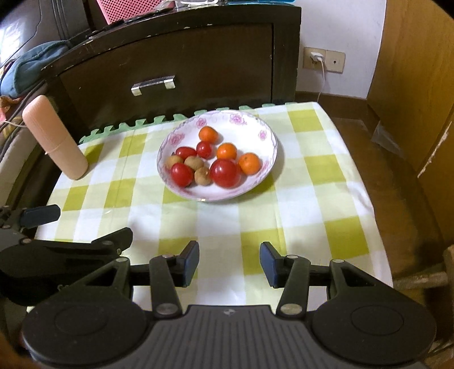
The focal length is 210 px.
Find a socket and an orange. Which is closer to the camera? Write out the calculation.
Socket: pixel (334, 59), depth ≈ 60.9 cm
Orange: pixel (249, 163), depth ≈ 29.2 cm
Compare the depths: 29.2 < 60.9
Answer: orange
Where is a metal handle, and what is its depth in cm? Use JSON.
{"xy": [167, 81], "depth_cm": 34.1}
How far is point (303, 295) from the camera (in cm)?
6.4
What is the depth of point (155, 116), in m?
0.426
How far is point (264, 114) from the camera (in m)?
0.382
